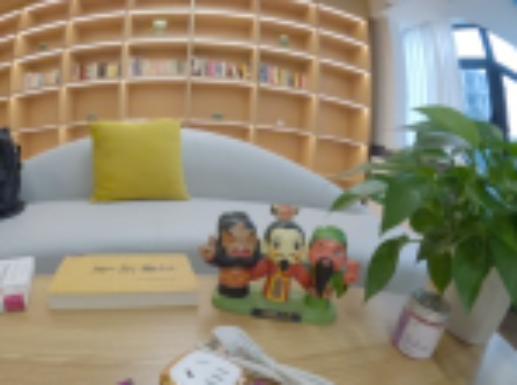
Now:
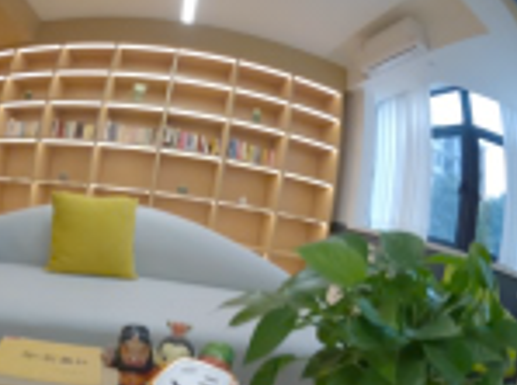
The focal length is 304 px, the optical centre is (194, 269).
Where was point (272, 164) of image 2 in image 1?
[305, 88]
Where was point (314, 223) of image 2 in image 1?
[352, 144]
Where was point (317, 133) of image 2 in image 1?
[346, 57]
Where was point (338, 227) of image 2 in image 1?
[376, 148]
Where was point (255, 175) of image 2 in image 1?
[289, 98]
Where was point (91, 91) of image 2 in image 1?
[109, 33]
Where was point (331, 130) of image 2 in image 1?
[360, 54]
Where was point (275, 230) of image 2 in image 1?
[316, 151]
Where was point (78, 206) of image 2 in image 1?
[118, 132]
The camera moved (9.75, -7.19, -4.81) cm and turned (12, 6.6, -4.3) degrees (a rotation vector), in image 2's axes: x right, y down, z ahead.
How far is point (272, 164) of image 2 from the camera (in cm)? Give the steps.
In image 1: (305, 88)
Lens distortion: too large to triangulate
Depth ≈ 275.9 cm
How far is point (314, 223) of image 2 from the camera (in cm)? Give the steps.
In image 1: (352, 144)
Lens distortion: too large to triangulate
Depth ≈ 290.6 cm
